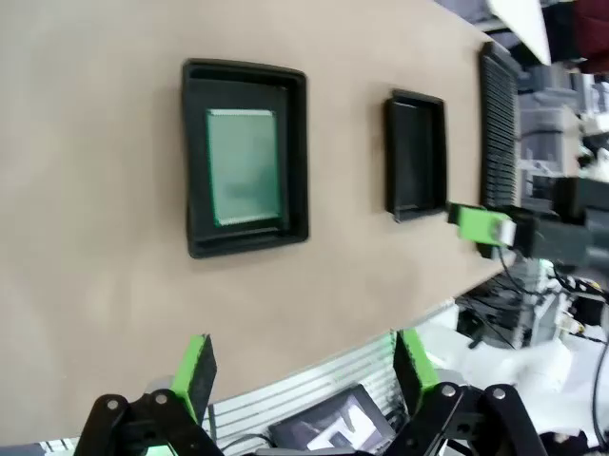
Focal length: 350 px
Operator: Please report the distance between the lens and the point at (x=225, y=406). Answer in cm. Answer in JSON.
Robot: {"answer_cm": 54}
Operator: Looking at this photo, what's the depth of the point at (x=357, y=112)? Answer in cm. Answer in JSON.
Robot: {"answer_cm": 44}
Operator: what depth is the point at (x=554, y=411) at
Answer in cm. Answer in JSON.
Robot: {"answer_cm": 49}
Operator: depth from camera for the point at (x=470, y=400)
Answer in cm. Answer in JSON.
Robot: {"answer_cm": 9}
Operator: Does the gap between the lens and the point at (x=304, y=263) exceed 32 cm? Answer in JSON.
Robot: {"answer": true}
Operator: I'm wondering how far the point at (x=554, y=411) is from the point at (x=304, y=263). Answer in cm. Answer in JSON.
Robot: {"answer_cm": 60}
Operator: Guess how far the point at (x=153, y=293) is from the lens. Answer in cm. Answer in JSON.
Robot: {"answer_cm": 32}
